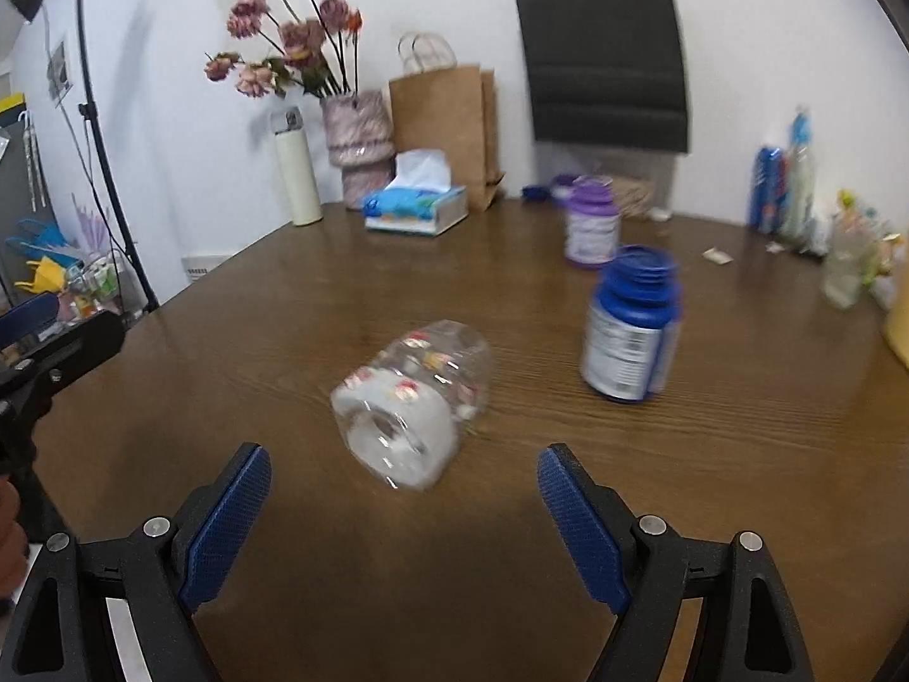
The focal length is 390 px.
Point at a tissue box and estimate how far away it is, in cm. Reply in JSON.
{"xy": [418, 218], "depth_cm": 54.2}
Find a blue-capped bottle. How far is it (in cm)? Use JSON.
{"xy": [633, 327], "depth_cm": 20.4}
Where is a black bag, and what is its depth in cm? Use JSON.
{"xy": [601, 35], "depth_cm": 37.3}
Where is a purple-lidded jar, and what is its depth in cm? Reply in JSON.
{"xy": [591, 213], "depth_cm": 37.1}
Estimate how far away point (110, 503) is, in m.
0.216
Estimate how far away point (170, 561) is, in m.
0.061
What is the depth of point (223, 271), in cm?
57.8
